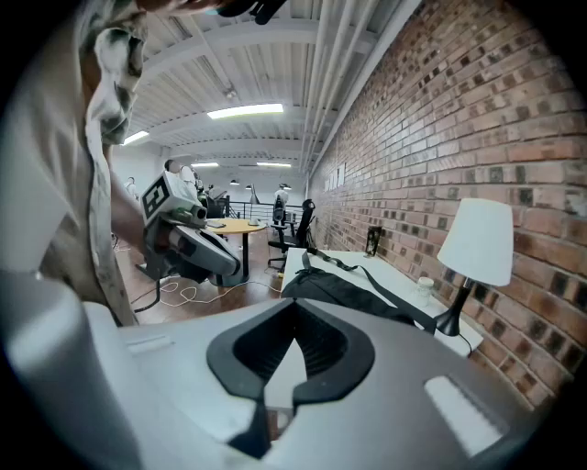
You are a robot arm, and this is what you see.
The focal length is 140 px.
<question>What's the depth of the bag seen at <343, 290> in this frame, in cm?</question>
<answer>36.6 centimetres</answer>
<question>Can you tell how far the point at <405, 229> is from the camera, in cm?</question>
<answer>61.4 centimetres</answer>
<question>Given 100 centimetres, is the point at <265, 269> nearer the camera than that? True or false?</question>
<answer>False</answer>
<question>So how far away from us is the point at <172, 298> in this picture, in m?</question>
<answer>1.137 metres</answer>
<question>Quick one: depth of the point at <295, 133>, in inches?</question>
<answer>133.2 inches</answer>
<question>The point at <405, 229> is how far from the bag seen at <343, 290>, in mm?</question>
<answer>533 millimetres</answer>
